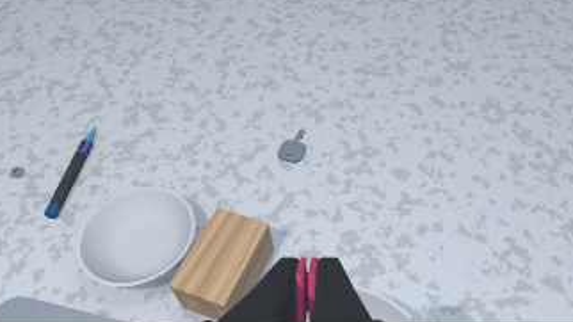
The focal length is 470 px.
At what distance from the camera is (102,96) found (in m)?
0.542

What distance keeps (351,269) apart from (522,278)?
14.0 centimetres

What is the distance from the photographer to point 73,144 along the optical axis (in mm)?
499

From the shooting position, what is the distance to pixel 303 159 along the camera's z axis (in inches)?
18.19

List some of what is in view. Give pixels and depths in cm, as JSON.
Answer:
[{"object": "key", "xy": [292, 150], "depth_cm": 46.6}, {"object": "bowl", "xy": [136, 237], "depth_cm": 41.8}, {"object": "pen", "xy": [70, 177], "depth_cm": 46.0}, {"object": "block", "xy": [223, 264], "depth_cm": 35.0}]

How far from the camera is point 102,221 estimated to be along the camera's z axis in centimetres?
41.5

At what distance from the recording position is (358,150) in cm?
46.3

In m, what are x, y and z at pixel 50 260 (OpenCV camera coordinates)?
(-0.193, 0.083, 0.416)

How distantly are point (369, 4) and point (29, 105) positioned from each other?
1.362 feet

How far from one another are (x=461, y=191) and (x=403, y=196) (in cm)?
5.5

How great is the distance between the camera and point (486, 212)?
40.4 centimetres

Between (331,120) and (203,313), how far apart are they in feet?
0.759

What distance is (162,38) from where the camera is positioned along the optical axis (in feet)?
1.976

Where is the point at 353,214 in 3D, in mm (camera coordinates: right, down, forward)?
(61, 48, 416)

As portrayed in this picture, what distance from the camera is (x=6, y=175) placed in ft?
1.578
